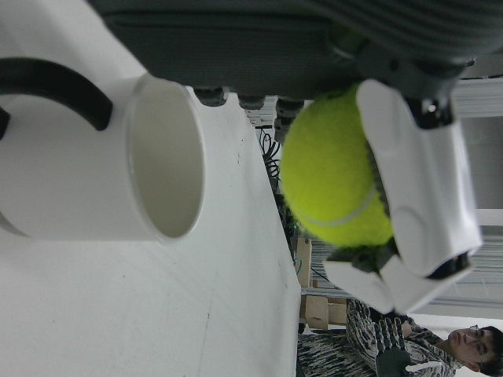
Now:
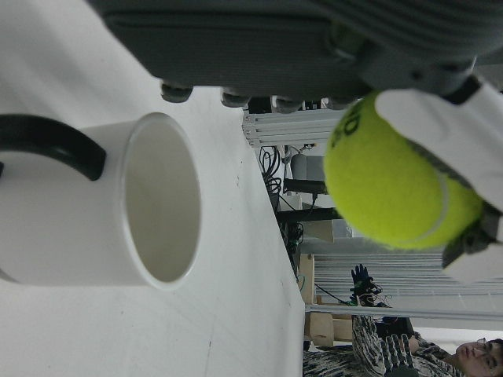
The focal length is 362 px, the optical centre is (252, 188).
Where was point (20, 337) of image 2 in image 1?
[24, 289]
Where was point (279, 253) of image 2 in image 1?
[277, 234]
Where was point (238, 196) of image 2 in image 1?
[238, 174]
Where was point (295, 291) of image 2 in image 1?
[291, 274]
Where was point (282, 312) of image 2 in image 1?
[279, 292]
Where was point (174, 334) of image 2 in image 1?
[174, 304]
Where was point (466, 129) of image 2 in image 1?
moved
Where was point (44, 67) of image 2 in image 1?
[48, 23]
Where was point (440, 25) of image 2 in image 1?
on the gripper
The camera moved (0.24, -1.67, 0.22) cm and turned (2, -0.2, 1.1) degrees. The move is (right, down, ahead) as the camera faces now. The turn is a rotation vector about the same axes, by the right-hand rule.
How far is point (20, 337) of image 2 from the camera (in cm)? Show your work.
In image 1: (24, 289)
Lens distortion: small
Without the rotation = (24, 289) rotated by (-2, 0.2, -1.1) degrees = (25, 307)
Disparity in y = 307 - 337 = -30 px
Pixels from centre = 307 - 188 = 119 px
Depth = (focal length * move down - pixels from centre * move ahead) / disparity = (362 * (-1.67) - 119 * 0.22) / (-30) = (-604.54 - 26.18) / (-30) = -630.72 / (-30) = 21.0 cm
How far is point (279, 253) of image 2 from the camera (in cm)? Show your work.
In image 1: (277, 234)
Lens distortion: small
Without the rotation = (277, 234) rotated by (-2, 0.2, -1.1) degrees = (279, 246)
Disparity in y = 246 - 253 = -7 px, too small to triangulate
Estimated depth ~ 93.2 cm
